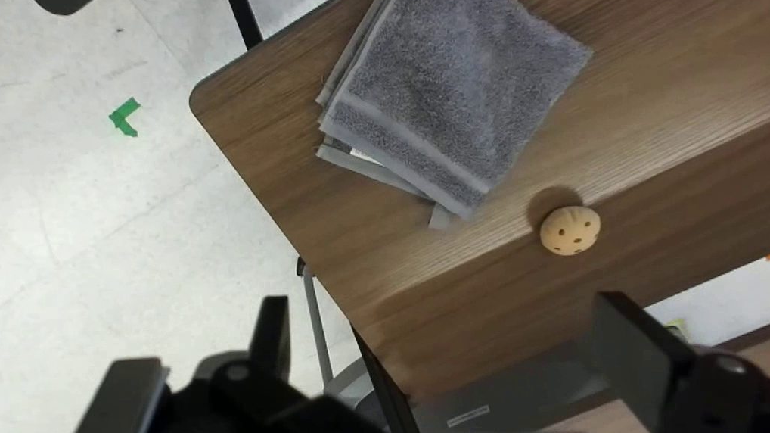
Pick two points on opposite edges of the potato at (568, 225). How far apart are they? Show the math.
Physical span: about 5.0 cm
Edges: (567, 206), (572, 255)
Apparent span = sqrt((572 - 567)^2 + (255 - 206)^2) = 49 px
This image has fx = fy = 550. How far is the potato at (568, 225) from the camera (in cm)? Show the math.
Distance = focal length * physical span / apparent span = 550 * 5.0 / 49 = 56.1 cm
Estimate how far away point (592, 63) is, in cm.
46.8
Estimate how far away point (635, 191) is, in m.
0.537
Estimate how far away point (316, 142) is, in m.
0.497
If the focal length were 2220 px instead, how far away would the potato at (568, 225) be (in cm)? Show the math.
Distance = focal length * physical span / apparent span = 2220 * 5.0 / 49 = 226.5 cm
